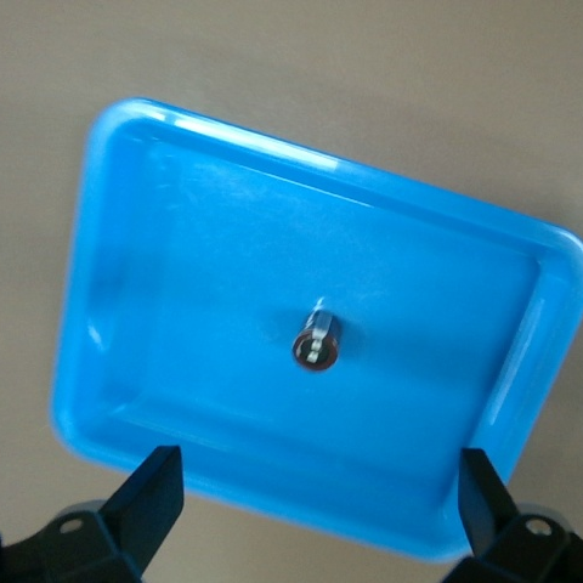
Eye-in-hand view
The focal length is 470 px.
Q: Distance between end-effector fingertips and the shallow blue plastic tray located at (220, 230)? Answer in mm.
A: 214 mm
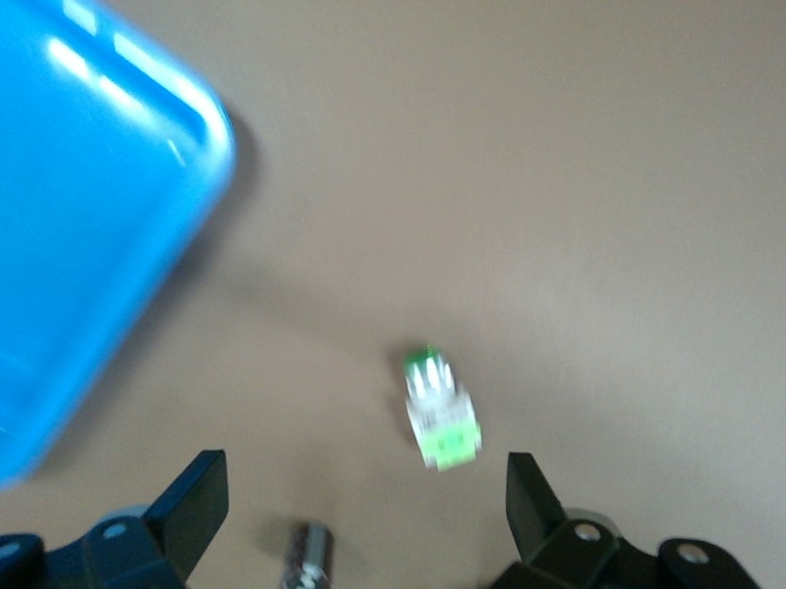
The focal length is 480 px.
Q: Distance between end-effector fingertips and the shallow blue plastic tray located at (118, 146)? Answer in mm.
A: 234 mm
